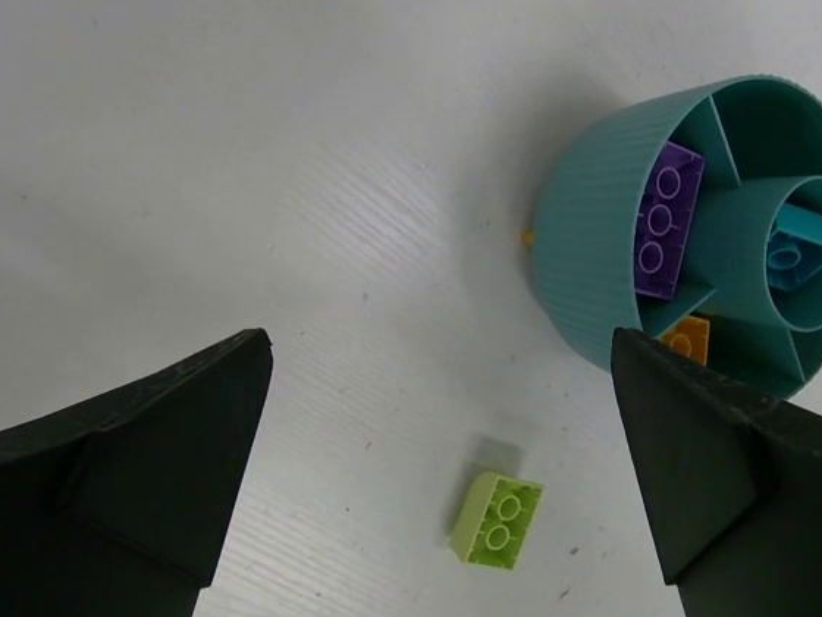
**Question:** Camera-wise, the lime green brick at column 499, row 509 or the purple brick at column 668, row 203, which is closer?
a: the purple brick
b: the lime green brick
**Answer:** a

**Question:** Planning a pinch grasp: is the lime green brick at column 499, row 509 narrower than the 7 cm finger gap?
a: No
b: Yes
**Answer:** b

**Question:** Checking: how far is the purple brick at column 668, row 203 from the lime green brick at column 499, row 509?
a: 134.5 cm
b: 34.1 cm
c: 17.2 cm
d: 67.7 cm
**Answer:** c

